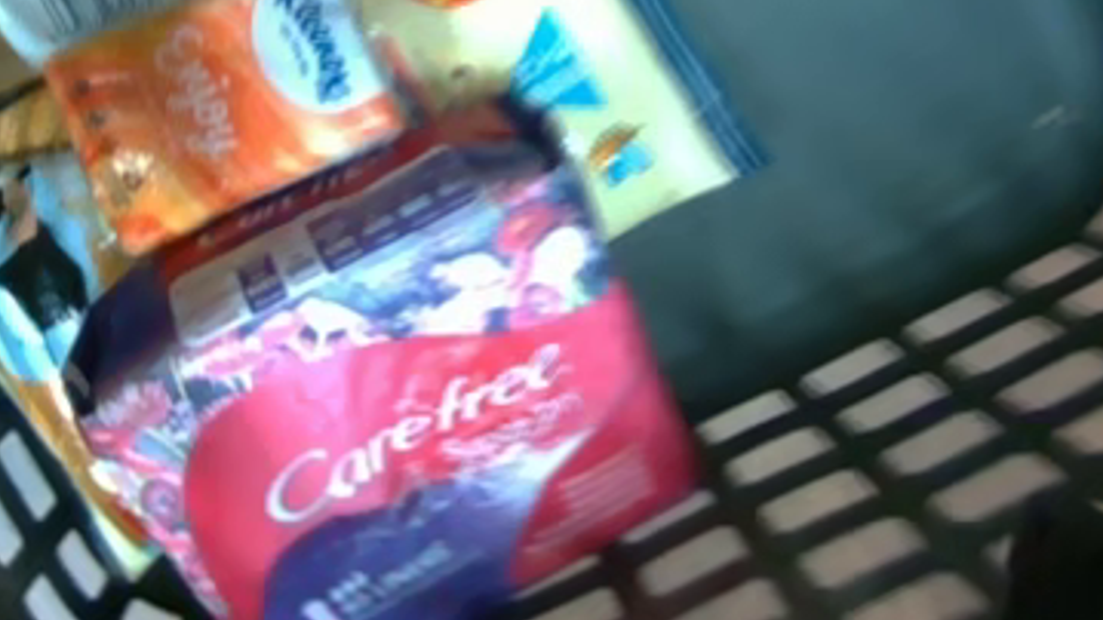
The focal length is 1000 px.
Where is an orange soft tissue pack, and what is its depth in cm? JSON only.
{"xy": [225, 96], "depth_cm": 23.6}
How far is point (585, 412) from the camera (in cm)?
25.0
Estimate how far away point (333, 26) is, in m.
0.239
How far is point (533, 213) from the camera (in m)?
0.226
